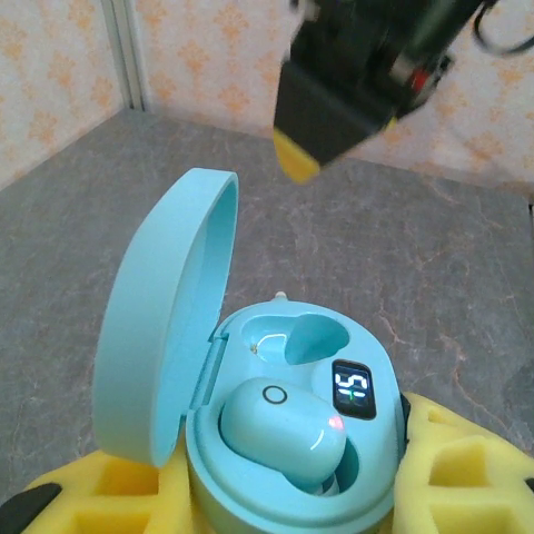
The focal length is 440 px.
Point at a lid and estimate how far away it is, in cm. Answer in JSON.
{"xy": [161, 317], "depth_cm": 5.1}
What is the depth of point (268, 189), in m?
0.632
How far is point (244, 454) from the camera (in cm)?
6.7
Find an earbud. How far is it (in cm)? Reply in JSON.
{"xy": [275, 423], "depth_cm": 6.7}
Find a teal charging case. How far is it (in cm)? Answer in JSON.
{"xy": [204, 362], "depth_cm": 8.6}
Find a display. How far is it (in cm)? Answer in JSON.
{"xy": [354, 401], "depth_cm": 8.2}
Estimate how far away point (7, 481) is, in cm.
33.5
